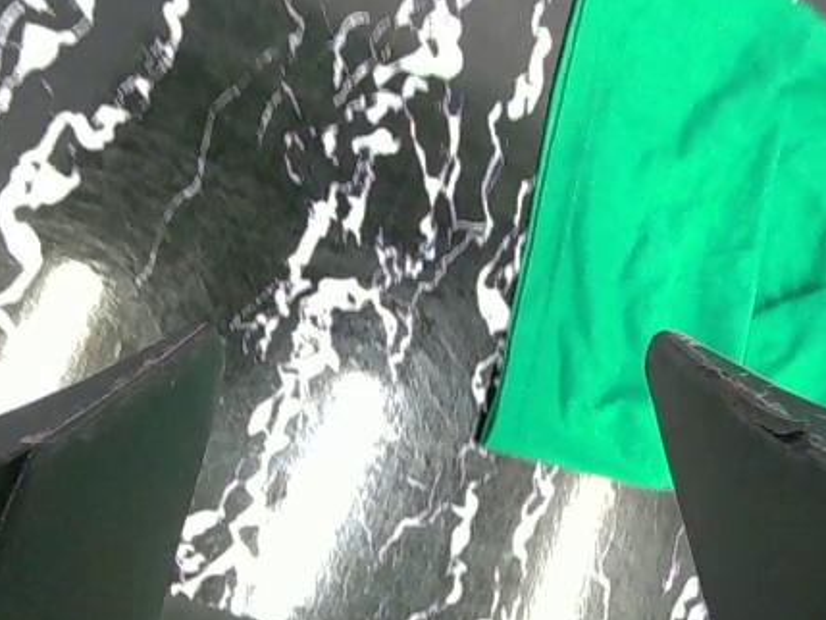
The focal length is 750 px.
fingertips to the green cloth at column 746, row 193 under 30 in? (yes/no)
Yes

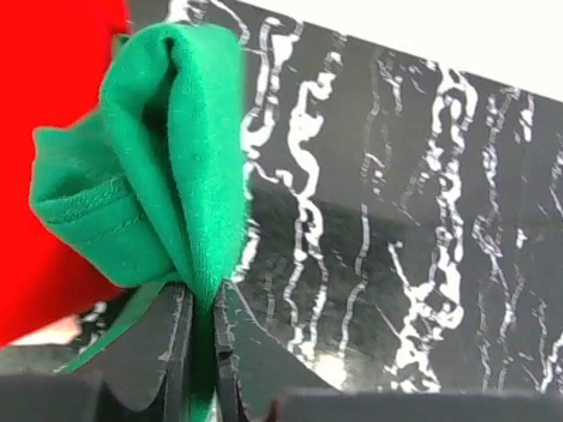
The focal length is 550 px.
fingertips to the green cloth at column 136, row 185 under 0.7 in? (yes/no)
No

